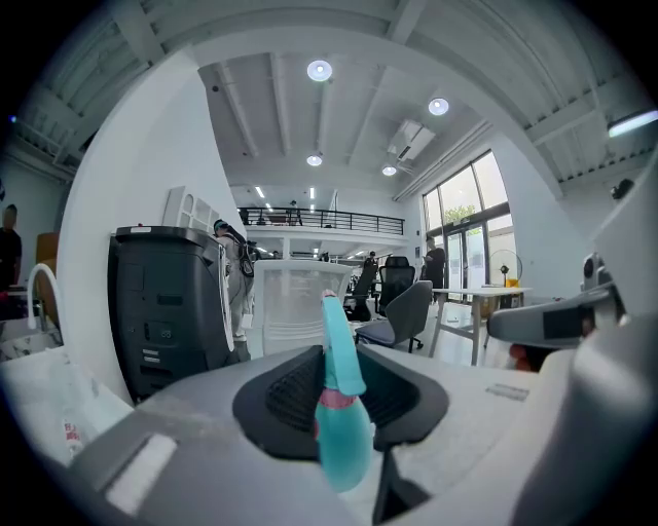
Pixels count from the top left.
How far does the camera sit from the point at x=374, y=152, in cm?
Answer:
roughly 451.5 centimetres
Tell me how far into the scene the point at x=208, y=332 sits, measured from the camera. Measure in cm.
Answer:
roughly 61.9 centimetres
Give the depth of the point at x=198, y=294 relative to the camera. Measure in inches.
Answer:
roughly 23.1 inches
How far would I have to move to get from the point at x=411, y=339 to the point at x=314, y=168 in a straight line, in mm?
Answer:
roughly 6179 millimetres
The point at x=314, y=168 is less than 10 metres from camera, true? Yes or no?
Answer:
yes
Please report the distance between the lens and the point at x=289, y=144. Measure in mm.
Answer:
roughly 4582 millimetres
